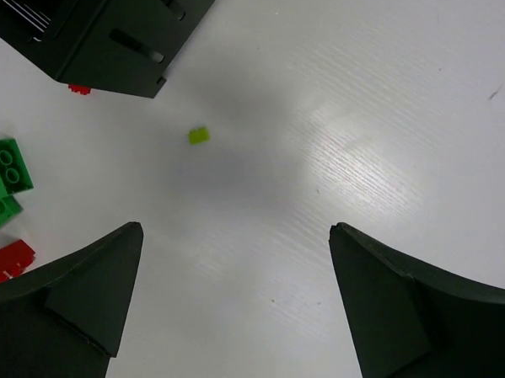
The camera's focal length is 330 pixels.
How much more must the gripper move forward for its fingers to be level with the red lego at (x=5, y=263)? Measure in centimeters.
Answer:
5.1 cm in the pointing direction.
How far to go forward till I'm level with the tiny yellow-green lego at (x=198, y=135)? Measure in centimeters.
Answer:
Approx. 12.8 cm.
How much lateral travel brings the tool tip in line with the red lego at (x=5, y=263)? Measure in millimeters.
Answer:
199 mm left, approximately.
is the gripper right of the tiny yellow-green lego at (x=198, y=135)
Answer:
Yes.
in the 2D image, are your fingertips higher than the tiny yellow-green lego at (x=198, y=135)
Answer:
No.
